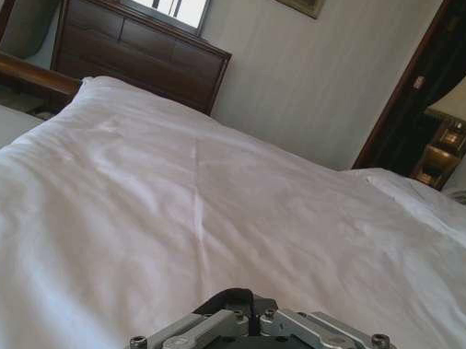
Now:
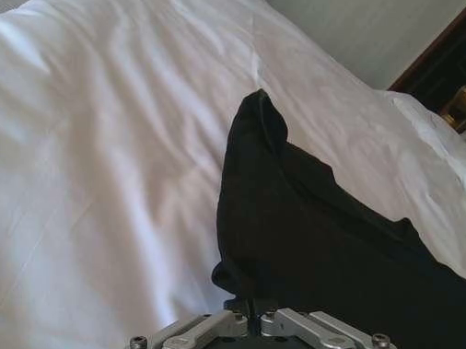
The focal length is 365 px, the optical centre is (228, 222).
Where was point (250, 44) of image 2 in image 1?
[192, 184]
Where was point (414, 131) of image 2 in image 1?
[402, 209]
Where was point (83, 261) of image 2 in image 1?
out of view
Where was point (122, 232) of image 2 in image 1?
out of view
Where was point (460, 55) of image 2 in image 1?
[412, 117]
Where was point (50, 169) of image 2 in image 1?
out of view
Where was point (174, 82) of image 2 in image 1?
[61, 306]
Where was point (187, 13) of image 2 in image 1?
[110, 169]
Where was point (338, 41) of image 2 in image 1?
[296, 131]
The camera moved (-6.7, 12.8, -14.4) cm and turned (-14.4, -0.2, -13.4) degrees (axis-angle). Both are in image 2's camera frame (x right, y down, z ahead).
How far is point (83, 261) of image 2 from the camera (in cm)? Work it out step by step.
Match in image 1: out of view, so can't triangulate
Depth by eye ≈ 20.3 cm
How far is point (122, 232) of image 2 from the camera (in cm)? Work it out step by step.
Match in image 1: out of view, so can't triangulate
Depth by eye ≈ 23.4 cm
